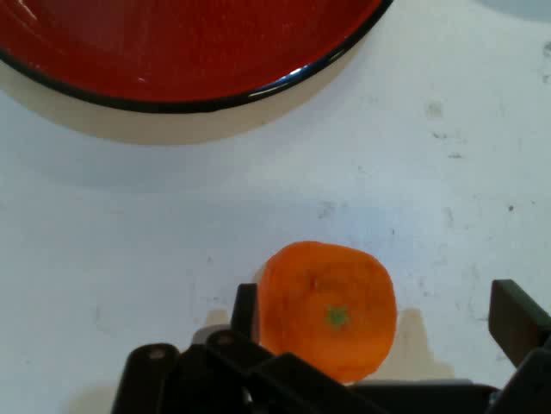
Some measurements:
The spot at x=55, y=153 — depth, in centimeters? Approximately 25.8 centimeters.
Can you tell how far the spot at x=46, y=257 is from the camera, in centimeters? Approximately 24.8 centimeters.
The orange is it farther from camera than the spot at x=521, y=50? (Y/N) N.
